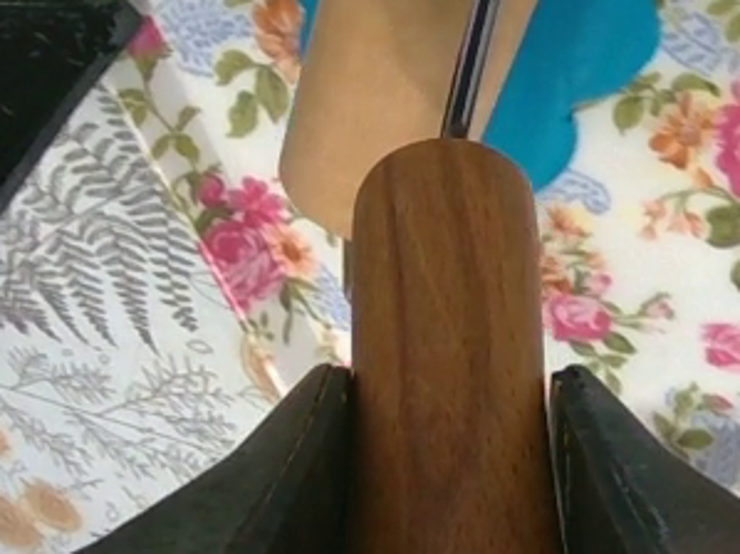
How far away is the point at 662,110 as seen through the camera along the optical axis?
229 mm

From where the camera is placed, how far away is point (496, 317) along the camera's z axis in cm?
13.7

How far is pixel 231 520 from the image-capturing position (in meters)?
0.092

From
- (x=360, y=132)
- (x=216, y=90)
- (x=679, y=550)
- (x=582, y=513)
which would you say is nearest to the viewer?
(x=679, y=550)

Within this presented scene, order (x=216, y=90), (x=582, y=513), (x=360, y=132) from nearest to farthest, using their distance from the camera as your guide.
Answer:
(x=582, y=513)
(x=360, y=132)
(x=216, y=90)

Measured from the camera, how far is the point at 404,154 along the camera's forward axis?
0.157 metres

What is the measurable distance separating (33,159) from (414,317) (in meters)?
0.147

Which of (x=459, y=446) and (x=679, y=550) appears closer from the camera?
(x=679, y=550)

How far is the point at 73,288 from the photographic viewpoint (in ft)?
1.195

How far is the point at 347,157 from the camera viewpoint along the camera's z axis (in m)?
0.213

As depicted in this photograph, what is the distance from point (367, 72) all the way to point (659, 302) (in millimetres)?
102

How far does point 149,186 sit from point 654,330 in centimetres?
15.2

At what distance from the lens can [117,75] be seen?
11.67 inches

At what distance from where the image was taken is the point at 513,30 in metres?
0.196

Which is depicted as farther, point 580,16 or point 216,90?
point 216,90

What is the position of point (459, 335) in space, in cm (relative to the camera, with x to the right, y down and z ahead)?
(1.1, 0.7, 13.4)

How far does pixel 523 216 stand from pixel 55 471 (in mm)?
333

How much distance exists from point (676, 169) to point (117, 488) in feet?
0.902

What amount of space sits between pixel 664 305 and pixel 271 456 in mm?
171

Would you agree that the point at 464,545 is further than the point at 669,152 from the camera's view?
No

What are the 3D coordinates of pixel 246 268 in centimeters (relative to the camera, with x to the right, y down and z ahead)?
(-3.4, -0.3, 30.8)

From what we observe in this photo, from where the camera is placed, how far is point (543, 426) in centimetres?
13.1

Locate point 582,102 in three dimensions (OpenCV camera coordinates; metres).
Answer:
(0.048, -0.039, 0.236)
